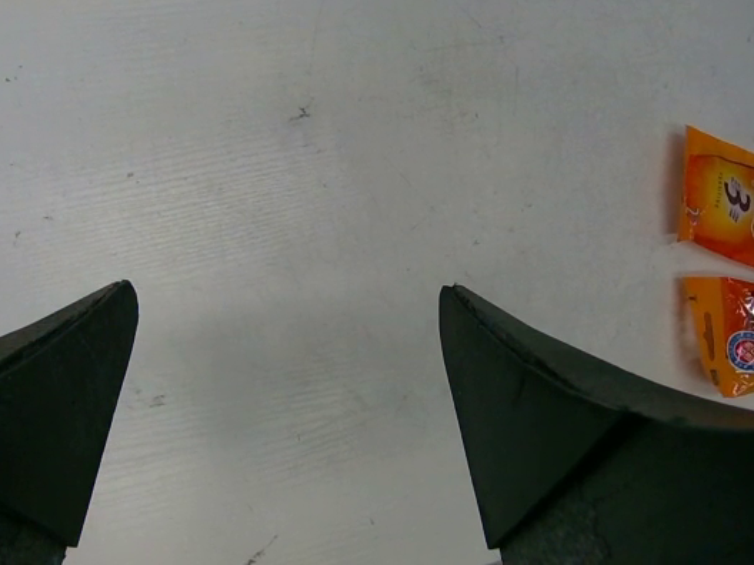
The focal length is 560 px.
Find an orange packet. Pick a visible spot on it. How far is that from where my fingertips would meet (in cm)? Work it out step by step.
Where the fingertips would meet: at (289, 293), depth ≈ 14.9 cm
Orange packet: at (726, 187), depth ≈ 34.7 cm
Forward = object depth - fingertip depth = 34.7 - 14.9 = 19.8 cm
Right of the fingertips ≈ 26.6 cm
Down from the fingertips ≈ -4.3 cm
Total distance = √(forward² + right² + down²) = √(19.8² + 26.6² + (-4.3)²) = 33.4 cm
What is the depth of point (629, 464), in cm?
6.3
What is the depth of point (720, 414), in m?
0.067
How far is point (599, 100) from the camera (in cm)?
36.0
